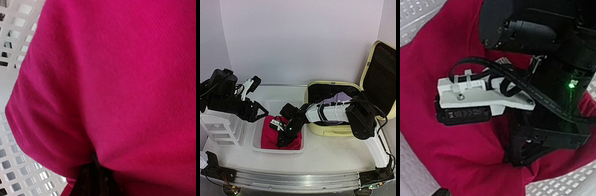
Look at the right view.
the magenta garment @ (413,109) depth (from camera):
13 in
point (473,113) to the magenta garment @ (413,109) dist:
4 in
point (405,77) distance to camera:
14 in
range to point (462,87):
11 in
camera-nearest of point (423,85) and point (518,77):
point (518,77)
